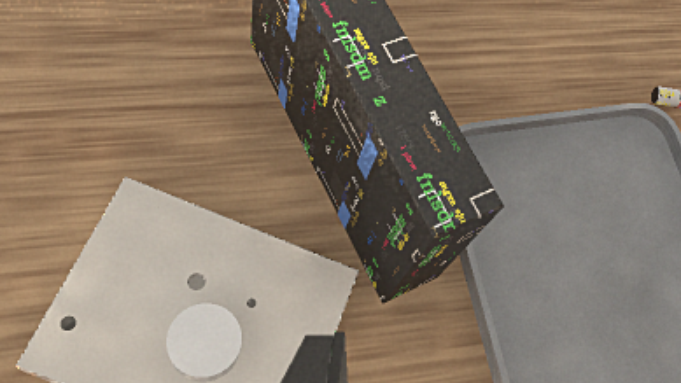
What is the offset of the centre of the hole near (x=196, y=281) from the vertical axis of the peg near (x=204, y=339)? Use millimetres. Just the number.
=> 29
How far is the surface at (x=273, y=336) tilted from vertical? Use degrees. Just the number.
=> 90
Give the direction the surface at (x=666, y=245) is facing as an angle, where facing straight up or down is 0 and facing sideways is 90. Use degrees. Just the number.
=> 0
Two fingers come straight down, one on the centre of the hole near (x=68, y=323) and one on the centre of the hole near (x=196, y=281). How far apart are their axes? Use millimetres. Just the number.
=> 55
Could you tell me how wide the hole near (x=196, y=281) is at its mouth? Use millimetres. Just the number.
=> 8
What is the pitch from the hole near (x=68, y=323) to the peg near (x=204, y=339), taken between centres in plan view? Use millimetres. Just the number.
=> 58
